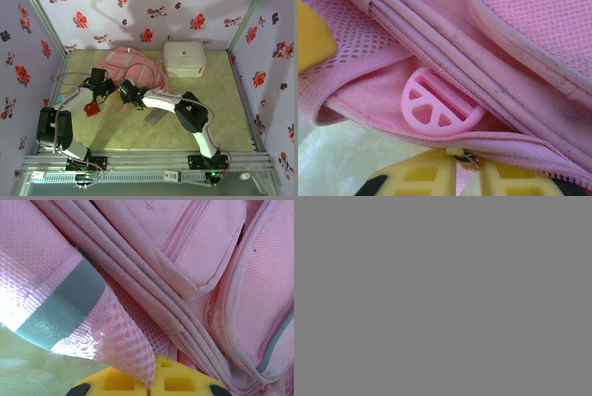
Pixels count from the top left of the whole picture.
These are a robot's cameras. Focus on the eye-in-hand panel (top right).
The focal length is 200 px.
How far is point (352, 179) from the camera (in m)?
0.159
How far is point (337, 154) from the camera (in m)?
0.166
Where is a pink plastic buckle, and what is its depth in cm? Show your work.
Location: (436, 108)
Endpoints: (420, 132), (451, 89)
Apparent size = √((451 - 420)² + (132 - 89)²) = 53 px
Real size ≈ 2.0 cm
Distance = focal length · real size / apparent size = 200 · 2.0 / 53 = 7.5 cm
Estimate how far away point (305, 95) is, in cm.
7.2
